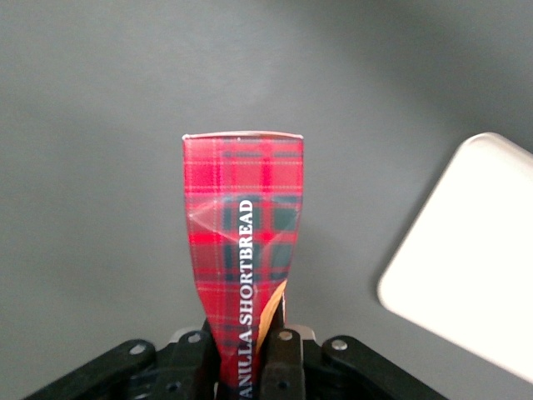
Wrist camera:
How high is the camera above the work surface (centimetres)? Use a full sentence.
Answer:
The lens's height over the work surface is 42.3 centimeters.
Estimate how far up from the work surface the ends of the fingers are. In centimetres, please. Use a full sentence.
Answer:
The fingertips are 26.9 centimeters off the work surface.
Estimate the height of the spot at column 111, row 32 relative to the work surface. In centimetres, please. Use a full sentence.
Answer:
Measured up from the work surface, the spot at column 111, row 32 is at 0.0 centimeters.
